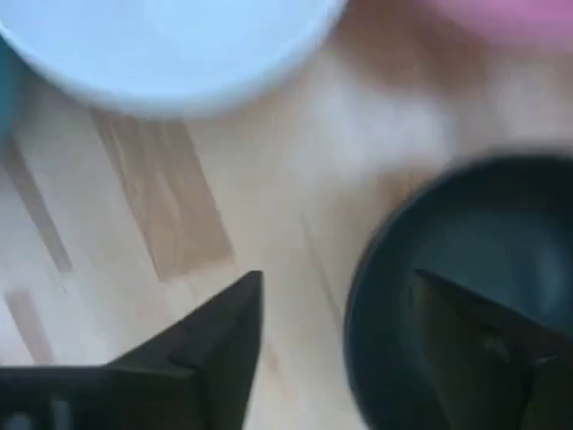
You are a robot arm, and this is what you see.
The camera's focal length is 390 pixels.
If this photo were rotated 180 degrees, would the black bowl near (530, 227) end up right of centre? no
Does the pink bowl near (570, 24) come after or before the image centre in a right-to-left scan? before
